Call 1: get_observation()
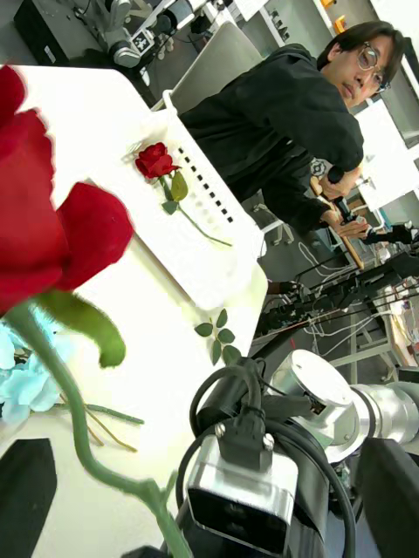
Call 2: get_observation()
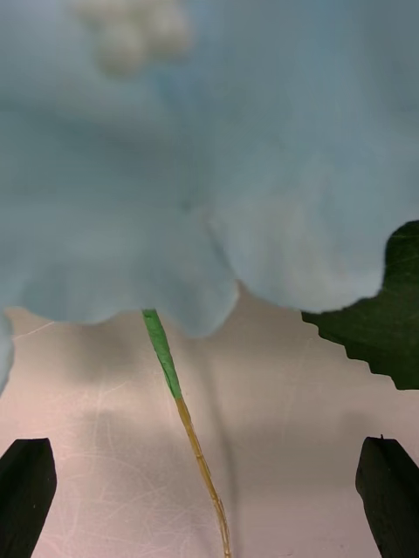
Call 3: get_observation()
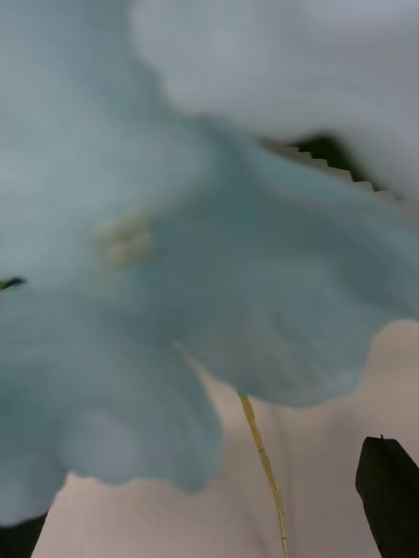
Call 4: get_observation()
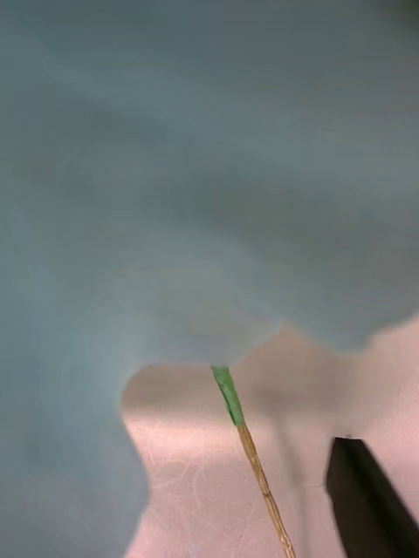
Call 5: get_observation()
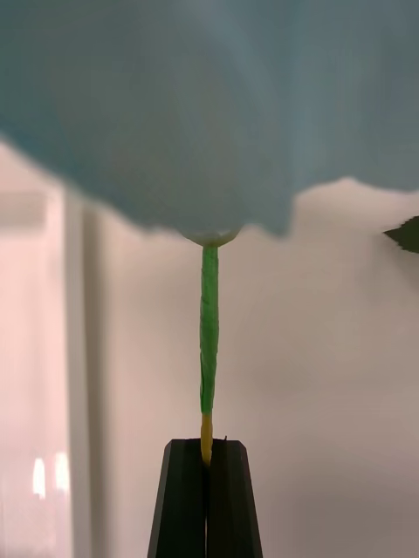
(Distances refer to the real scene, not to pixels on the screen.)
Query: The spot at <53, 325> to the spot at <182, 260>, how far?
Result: 0.4 ft
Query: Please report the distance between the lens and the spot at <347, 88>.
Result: 0.8 ft
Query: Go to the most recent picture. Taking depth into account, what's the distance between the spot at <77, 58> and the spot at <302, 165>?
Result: 0.6 ft
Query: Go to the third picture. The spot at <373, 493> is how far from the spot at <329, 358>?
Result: 0.2 ft
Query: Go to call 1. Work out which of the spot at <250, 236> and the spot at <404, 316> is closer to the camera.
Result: the spot at <250, 236>
